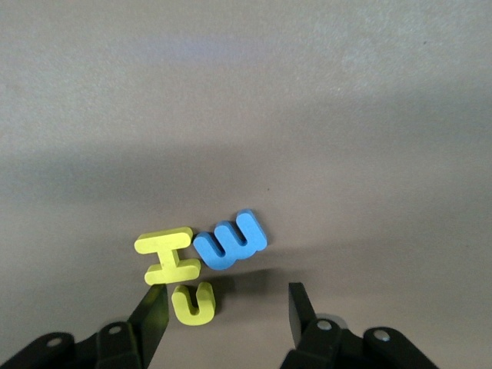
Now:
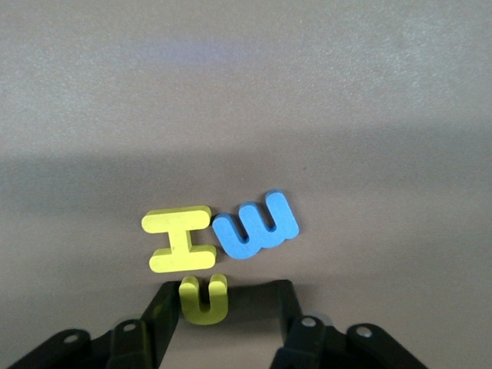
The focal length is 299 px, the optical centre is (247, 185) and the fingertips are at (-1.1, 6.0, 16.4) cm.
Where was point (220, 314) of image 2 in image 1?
[208, 316]
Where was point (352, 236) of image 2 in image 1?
[316, 243]
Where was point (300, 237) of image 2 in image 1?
[270, 248]
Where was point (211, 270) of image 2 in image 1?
[198, 279]
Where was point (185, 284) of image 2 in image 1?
[176, 293]
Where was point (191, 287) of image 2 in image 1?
[181, 296]
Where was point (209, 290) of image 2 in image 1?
[197, 297]
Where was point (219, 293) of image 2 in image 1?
[206, 300]
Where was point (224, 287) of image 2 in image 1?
[210, 294]
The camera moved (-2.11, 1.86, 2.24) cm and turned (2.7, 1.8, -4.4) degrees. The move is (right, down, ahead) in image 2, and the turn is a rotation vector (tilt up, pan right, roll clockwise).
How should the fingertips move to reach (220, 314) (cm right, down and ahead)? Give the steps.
In image 1: (208, 316)
Lens distortion: small
Corrected for the turn = (208, 316) rotated by (-2.7, -1.8, 4.4) degrees = (187, 330)
Disparity in x = 187 − 220 = -33 px
Pixels from centre = 187 − 247 = -60 px
Depth = (focal length × move right − pixels from centre × move ahead) ÷ disparity = (299 × (-2.11) − (-60) × 2.24) ÷ (-33) = (-630.89 − (-134.4)) ÷ (-33) = -496.49 ÷ (-33) = 15.0 cm
Right of the camera = (x − centre x) × depth ÷ focal length = (220 − 247) × 15.0 ÷ 299 = -1.4 cm
Down from the camera = (y − centre y) × depth ÷ focal length = (314 − 185) × 15.0 ÷ 299 = 6.5 cm
From the fingertips = (right, down, depth) − fingertips = (-1.4, 6.5, 15.0) − (-1.1, 6.0, 16.4) = (-0.3, 0.5, -1.4) cm
If I closed now, would that point be between the fingertips? yes
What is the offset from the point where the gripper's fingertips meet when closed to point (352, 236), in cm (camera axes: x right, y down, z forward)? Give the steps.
In image 1: (316, 243)
Lens distortion: small
Corrected for the turn = (316, 243) rotated by (-2.7, -1.8, 4.4) degrees = (302, 262)
Disparity in x = 302 − 352 = -50 px
Pixels from centre = 302 − 247 = 55 px
Depth = (focal length × move right − pixels from centre × move ahead) ÷ disparity = (299 × (-2.11) − 55 × 2.24) ÷ (-50) = (-630.89 − 123.2) ÷ (-50) = -754.09 ÷ (-50) = 15.1 cm
Right of the camera = (x − centre x) × depth ÷ focal length = (352 − 247) × 15.1 ÷ 299 = 5.3 cm
Down from the camera = (y − centre y) × depth ÷ focal length = (236 − 185) × 15.1 ÷ 299 = 2.6 cm
From the fingertips = (right, down, depth) − fingertips = (5.3, 2.6, 15.1) − (-1.1, 6.0, 16.4) = (6.4, -3.4, -1.3) cm
If I closed now, would that point be between the fingertips? no
